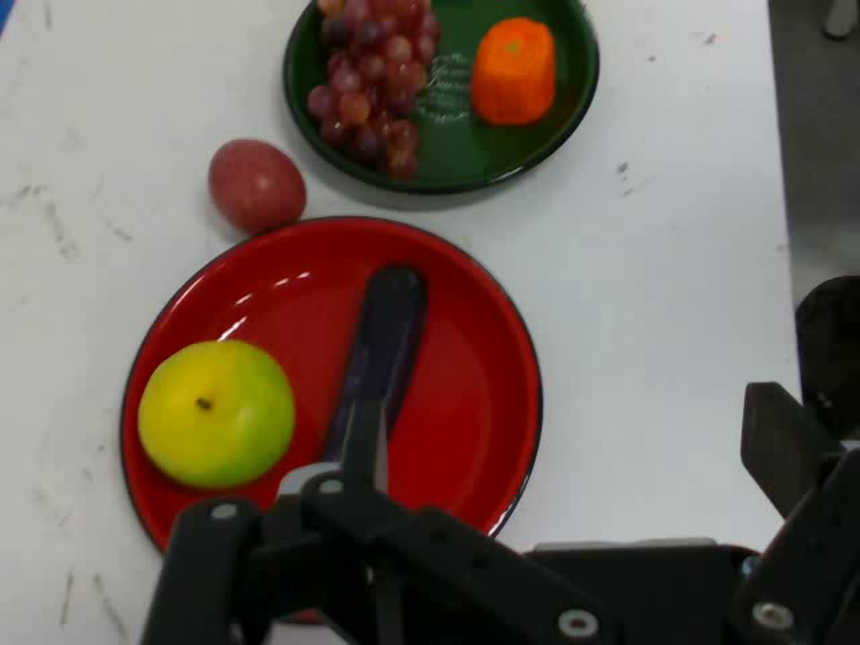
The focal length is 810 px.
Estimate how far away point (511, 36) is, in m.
0.549
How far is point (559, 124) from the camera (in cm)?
56.6
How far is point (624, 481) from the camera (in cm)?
47.5
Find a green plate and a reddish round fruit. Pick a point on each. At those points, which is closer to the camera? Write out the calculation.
Green plate: at (466, 153), depth ≈ 57.0 cm
Reddish round fruit: at (258, 188), depth ≈ 51.3 cm
Compare the depths: 51.3 < 57.0
Closer to the camera: reddish round fruit
